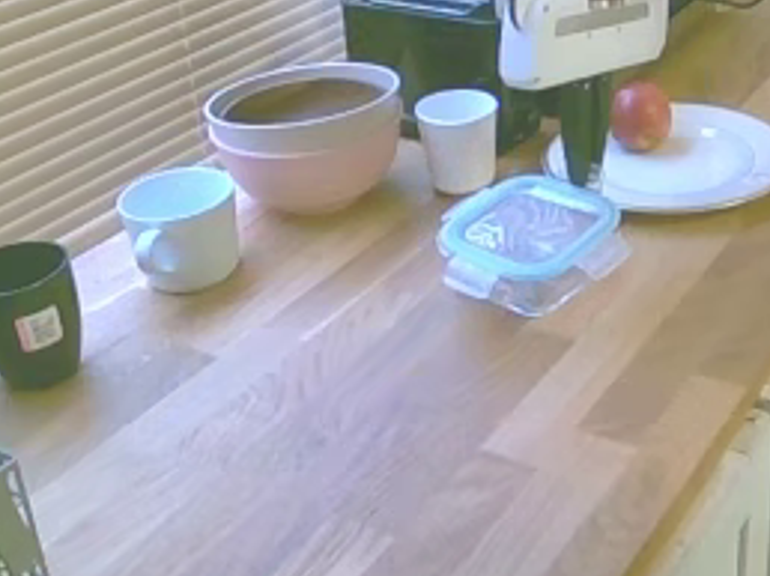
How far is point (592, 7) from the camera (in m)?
0.967
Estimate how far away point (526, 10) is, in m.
0.915
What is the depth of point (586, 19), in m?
0.968
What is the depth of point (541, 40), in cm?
92.3
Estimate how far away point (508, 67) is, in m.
0.930
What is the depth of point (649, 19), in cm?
103.4
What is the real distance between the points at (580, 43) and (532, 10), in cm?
6.7
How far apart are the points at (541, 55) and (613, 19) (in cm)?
10.1
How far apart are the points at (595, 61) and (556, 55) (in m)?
0.054
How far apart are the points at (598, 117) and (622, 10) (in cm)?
9.4
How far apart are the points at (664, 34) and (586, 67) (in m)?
0.115
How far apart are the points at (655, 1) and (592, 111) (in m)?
0.118
